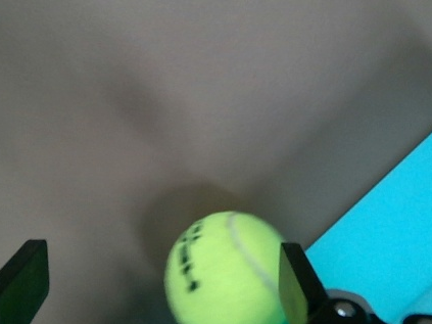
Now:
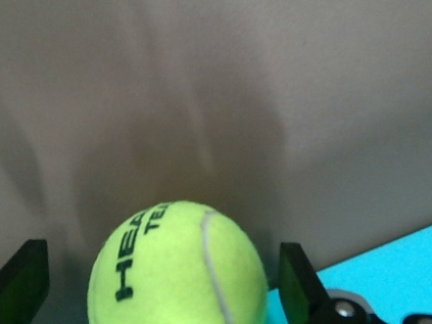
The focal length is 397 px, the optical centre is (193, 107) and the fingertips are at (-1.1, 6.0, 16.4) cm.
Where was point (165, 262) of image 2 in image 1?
[212, 257]
